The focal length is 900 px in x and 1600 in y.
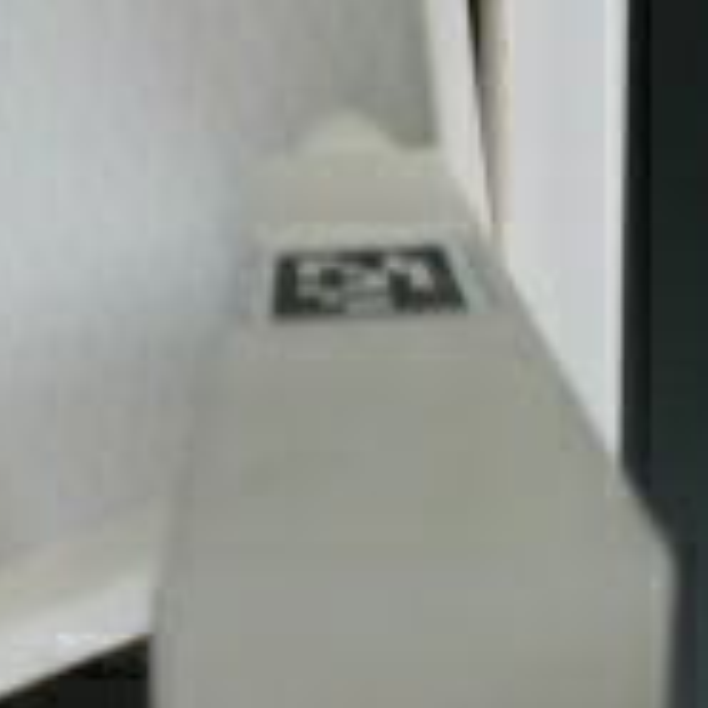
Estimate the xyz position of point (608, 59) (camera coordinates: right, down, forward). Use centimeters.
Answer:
(4.3, -2.8, 15.3)

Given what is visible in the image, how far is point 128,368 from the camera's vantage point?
0.610 ft

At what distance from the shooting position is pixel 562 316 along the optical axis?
6.26 inches

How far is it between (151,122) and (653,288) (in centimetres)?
10.5

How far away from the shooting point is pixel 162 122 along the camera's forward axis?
17.9 centimetres

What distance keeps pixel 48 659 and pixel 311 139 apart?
7.6 centimetres

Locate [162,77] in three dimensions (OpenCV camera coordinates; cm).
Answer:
(-3.8, -3.1, 17.8)

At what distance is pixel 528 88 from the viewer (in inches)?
6.06

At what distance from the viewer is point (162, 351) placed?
186mm

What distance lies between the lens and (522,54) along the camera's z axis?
153 mm

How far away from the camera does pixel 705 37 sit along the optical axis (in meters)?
0.18

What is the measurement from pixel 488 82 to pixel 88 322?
85mm

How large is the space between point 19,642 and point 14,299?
39 millimetres

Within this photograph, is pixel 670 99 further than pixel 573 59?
Yes

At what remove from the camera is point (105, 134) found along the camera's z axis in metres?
0.18

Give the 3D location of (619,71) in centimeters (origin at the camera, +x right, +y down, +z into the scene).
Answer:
(4.5, -2.7, 15.4)

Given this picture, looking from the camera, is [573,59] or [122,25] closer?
[573,59]

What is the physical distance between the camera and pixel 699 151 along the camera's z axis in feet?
0.61

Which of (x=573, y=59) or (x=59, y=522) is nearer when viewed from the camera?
(x=573, y=59)

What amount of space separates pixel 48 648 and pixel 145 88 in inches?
2.52

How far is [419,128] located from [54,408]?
8.2 centimetres
